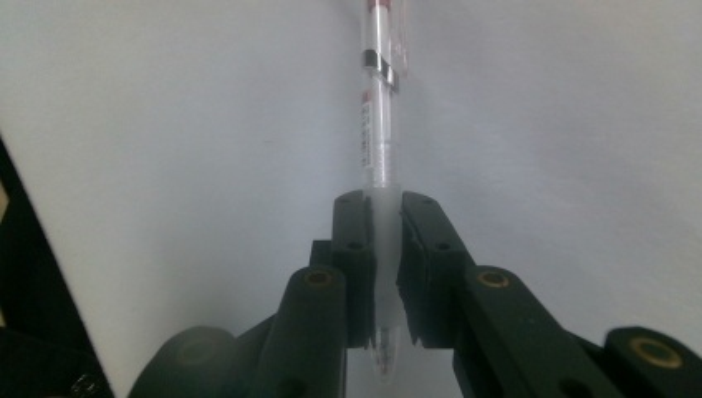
**How far away does the spot at (679,160) sit from the point where this was shot? In metres, please. Number only.**
0.133

**Estimate how far the barrel at (378,158) lies from the spot at (679,160) in the physical scene. In metres, please. Number only.**
0.126

**Depth reading at the barrel at (378,158)? In metres, please. Number only.**
0.086

**Say how far the spot at (480,48) is from the spot at (159,281). In metres, please. Number only.**
0.166

**how far away is the spot at (138,146) from the camera in this shot
In metres, please. Number only.**
0.162

